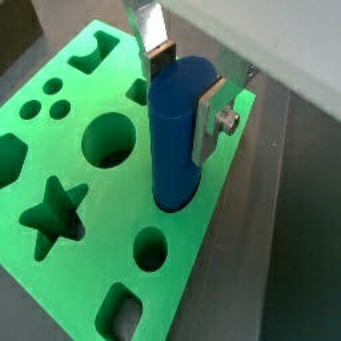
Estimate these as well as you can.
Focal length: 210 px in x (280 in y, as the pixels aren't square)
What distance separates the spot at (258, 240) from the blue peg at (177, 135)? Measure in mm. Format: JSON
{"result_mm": 144}

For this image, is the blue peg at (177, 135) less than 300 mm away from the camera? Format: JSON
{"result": true}

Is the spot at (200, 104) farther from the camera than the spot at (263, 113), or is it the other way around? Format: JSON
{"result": "spot at (263, 113)"}

